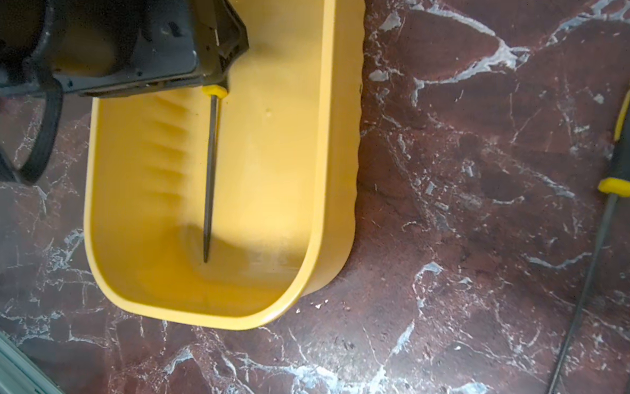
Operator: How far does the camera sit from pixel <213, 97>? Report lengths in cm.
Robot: It's about 28.5cm away.
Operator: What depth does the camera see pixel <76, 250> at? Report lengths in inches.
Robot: Pixel <76, 250> sits about 14.2in away.
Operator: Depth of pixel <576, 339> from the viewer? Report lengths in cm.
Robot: Looks like 15.4cm.
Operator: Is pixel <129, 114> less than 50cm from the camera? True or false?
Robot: true
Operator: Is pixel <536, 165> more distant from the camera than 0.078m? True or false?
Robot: true
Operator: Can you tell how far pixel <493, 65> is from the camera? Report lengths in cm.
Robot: About 19.2cm from the camera.
